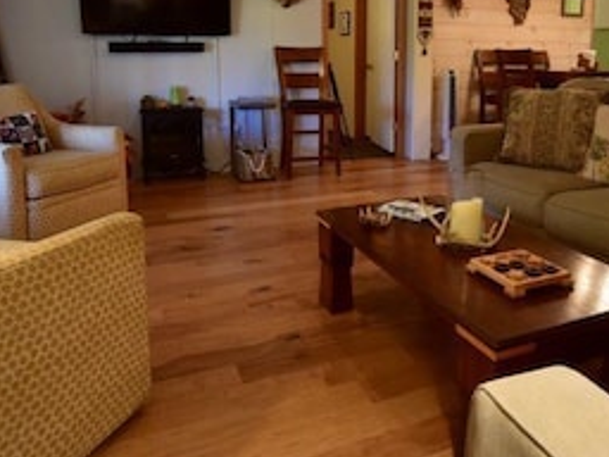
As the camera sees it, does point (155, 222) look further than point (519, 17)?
No

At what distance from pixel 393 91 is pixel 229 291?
303cm

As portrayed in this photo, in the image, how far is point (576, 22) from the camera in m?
5.06

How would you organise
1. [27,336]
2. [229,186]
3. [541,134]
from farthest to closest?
[229,186]
[541,134]
[27,336]

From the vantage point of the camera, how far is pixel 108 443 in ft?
5.19

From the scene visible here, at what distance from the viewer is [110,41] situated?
4.20m

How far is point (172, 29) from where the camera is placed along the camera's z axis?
13.6 feet

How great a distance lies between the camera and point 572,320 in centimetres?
122

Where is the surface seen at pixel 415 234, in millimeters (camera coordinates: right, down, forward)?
(381, 1, 1806)

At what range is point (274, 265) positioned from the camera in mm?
2645

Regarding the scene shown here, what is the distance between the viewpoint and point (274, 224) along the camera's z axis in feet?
10.6

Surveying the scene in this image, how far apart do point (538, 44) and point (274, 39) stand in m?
2.71

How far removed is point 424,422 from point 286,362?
1.63 feet

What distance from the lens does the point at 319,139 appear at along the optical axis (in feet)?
14.7

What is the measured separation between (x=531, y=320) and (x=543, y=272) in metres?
0.21

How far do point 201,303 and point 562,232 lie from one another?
4.78 feet

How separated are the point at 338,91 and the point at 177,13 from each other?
2.14 m

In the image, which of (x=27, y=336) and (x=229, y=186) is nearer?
(x=27, y=336)

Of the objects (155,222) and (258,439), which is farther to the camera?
(155,222)

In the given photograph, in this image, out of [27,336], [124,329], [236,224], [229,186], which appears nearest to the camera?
[27,336]

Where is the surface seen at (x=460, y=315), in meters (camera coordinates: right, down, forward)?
(0.37, 0.18, 1.27)

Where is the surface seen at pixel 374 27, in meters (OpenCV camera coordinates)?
(0.73, -2.06, 5.11)

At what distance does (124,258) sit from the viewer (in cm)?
143
